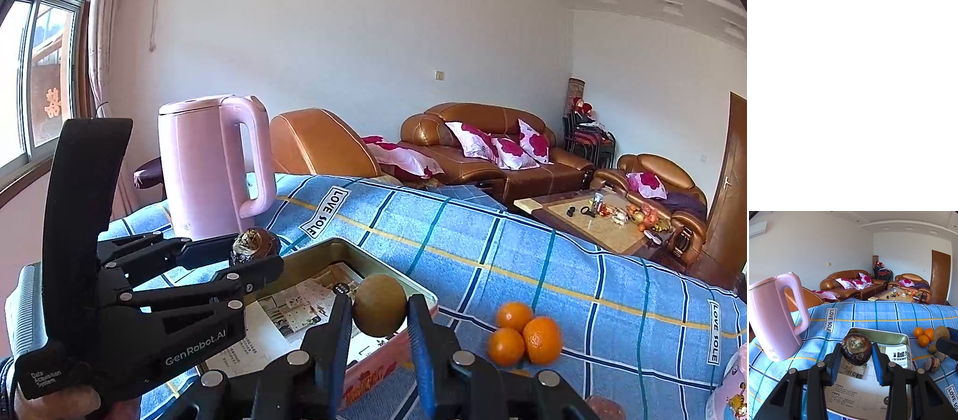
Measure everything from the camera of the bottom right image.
Tell me the distance from the viewpoint to the dark brown wrinkled fruit @ (856, 349). Answer in millimetres.
103 mm
distance camera the blue checked cloth @ (859, 314)
Answer in millimetres.
336 mm
Tell which is farther away: the pink kettle @ (774, 315) or the spot at (823, 258).
The spot at (823, 258)
The metal tin @ (880, 335) — depth? Answer in millimetres.
239 mm
Distance of the spot at (876, 381) from the lens? Answer in millimetres.
158 mm
Give me the depth of the spot at (900, 319). Answer in millimetres.
318 mm
Please report the distance between the lens and the spot at (903, 287). Answer in millimetres.
2711 mm
